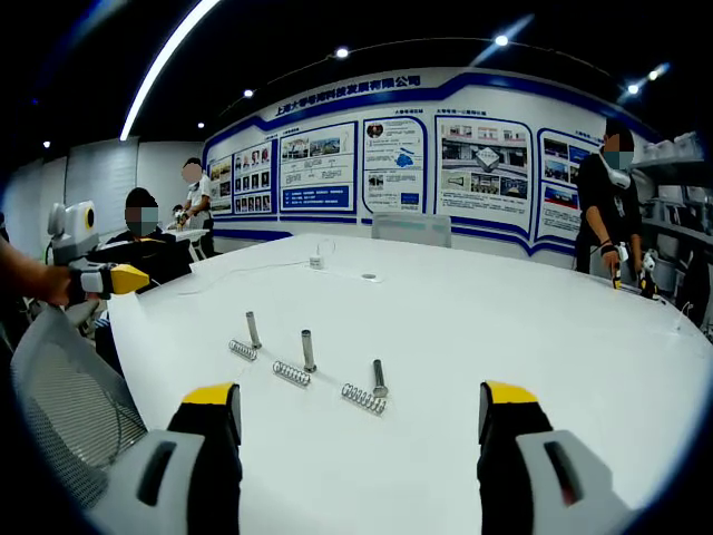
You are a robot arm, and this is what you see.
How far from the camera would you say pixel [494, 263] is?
0.819 m.
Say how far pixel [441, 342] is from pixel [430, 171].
2.053 m.
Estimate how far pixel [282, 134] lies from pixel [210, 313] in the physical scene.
3.033 m.
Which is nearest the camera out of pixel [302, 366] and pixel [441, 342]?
Pixel [302, 366].
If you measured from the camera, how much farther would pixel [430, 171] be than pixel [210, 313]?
1.587 m.
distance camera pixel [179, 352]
0.274 m.
